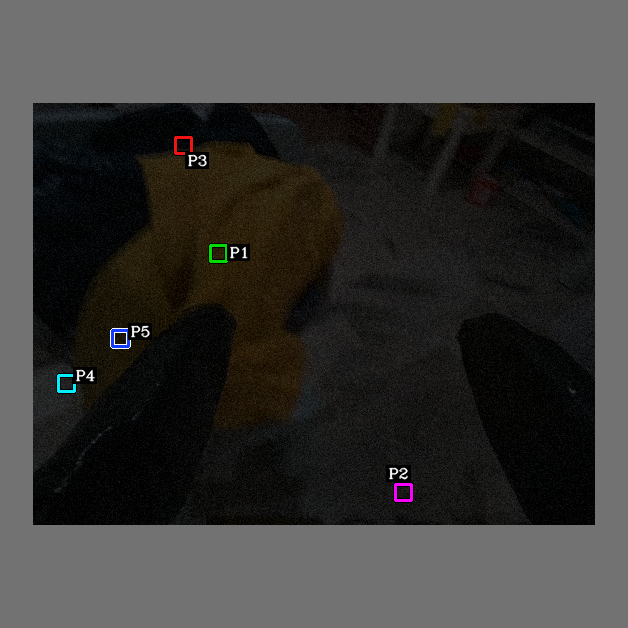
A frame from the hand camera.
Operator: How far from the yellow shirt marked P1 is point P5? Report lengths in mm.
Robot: ~89 mm
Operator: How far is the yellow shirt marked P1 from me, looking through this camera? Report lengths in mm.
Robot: ~263 mm
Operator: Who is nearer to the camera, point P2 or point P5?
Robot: point P5
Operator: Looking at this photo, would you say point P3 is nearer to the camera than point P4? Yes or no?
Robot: yes
